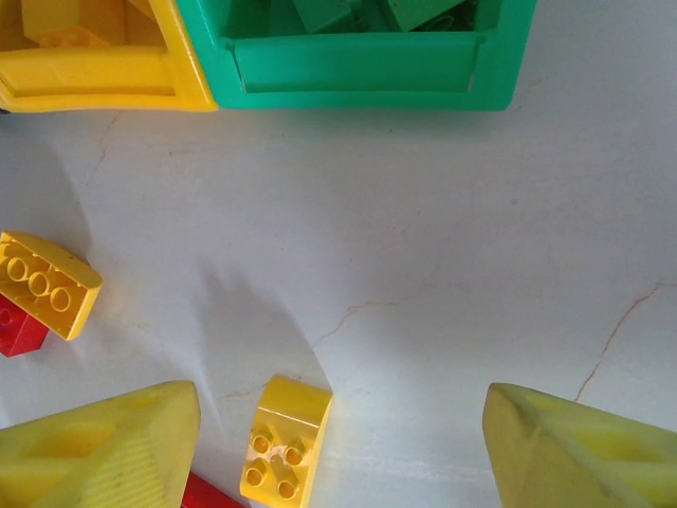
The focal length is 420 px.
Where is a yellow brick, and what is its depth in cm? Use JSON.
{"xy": [287, 439], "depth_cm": 18.8}
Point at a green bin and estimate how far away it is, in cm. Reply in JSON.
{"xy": [360, 74], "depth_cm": 15.5}
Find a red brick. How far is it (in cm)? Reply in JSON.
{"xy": [19, 326], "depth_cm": 22.2}
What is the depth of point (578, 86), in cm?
17.4
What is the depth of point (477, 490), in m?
0.19
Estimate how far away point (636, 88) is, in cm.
16.9
